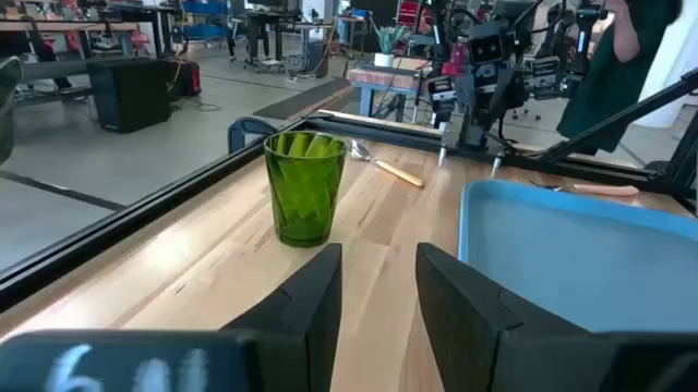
Along the gripper's pointing direction, how far is the fingertip plane from the cup @ 301,162?
(A) 24.7 cm
(B) 36.8 cm
(C) 16.7 cm
(D) 54.6 cm
Answer: A
What is the lateral distance, with direction, from the gripper tips to the cup @ 301,162?
(A) right: 6.1 cm
(B) left: 6.1 cm
Answer: B
From the tips of the fingers, how far forward along the approach axis is the tray @ 592,256?
(A) 29.3 cm
(B) 16.6 cm
(C) 51.8 cm
(D) 91.6 cm
Answer: A
Sideways distance, fingertips to the tray @ 592,256?
(A) left: 29.2 cm
(B) right: 29.2 cm
Answer: B
